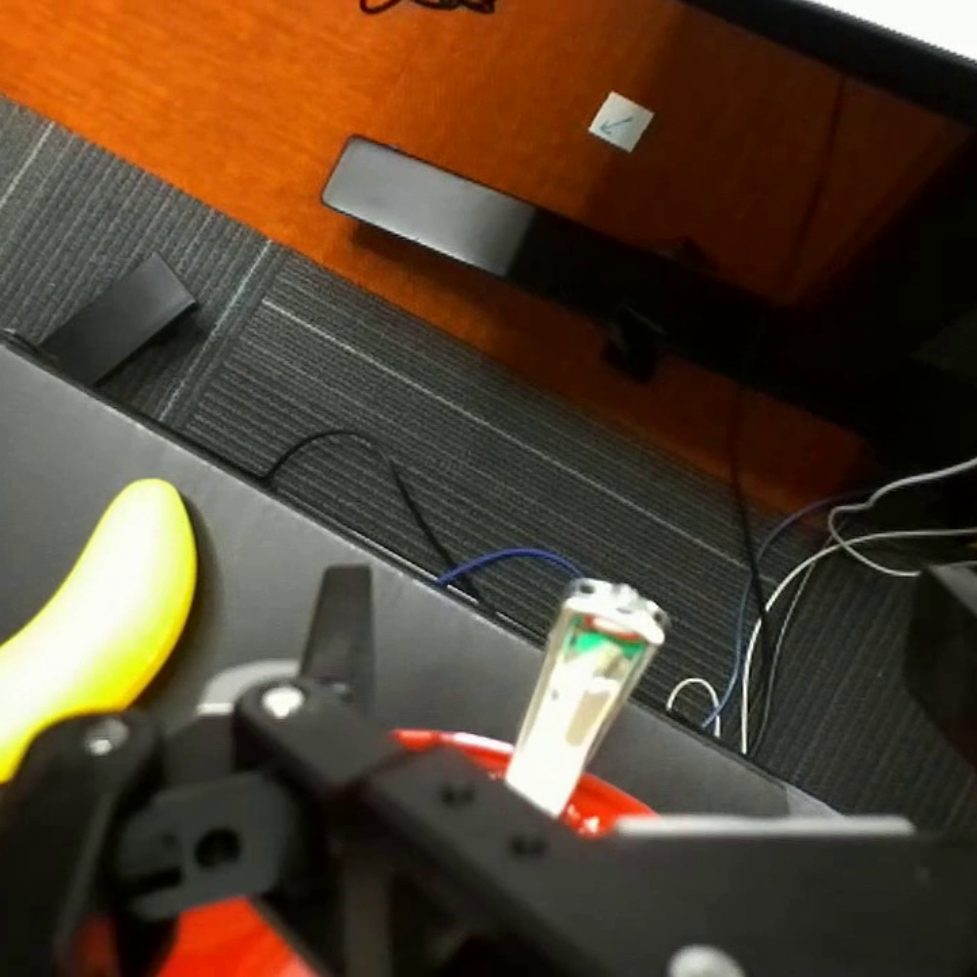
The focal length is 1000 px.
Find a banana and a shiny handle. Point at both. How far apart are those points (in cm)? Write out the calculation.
Banana: pixel (78, 652), depth ≈ 23.2 cm
Shiny handle: pixel (582, 698), depth ≈ 15.8 cm
Gap in the image plane ≈ 10.8 cm
Depth gap = 23.2 − 15.8 = 7.4 cm
Total distance = √(gap in the image plane² + depth gap²) = √(10.8² + 7.4²) = 13.1 cm
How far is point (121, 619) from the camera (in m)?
0.233
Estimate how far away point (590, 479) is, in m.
1.033
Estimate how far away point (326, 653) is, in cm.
12.8
